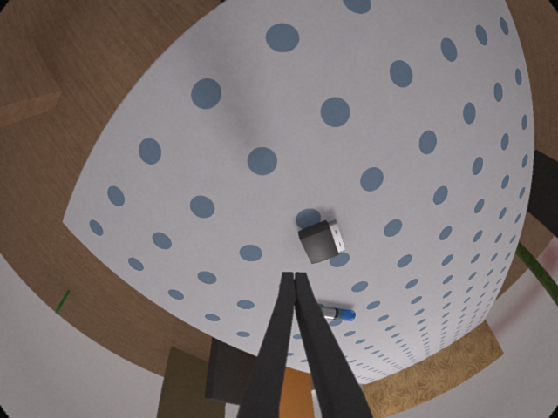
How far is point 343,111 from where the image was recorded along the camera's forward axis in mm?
117

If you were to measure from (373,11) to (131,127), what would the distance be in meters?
0.17

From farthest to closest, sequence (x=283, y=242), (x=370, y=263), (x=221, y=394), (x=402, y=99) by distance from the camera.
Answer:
(x=221, y=394)
(x=370, y=263)
(x=283, y=242)
(x=402, y=99)

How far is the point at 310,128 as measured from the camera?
123 millimetres

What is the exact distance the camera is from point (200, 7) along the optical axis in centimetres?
49.9

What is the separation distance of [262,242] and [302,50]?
13.9 centimetres

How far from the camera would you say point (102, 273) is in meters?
1.20

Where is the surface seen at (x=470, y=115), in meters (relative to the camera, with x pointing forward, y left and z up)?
(0.113, -0.159, 0.078)

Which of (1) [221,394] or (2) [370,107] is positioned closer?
(2) [370,107]

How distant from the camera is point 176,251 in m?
0.17

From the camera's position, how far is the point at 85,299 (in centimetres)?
143.9

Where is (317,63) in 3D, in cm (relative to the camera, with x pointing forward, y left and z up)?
(10.2, -2.3, 8.5)

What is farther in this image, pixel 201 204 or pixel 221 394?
pixel 221 394

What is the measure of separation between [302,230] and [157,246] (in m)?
0.13

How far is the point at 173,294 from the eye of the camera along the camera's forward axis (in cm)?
20.3

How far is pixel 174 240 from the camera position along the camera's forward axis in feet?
0.53

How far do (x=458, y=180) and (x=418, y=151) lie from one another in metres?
0.06
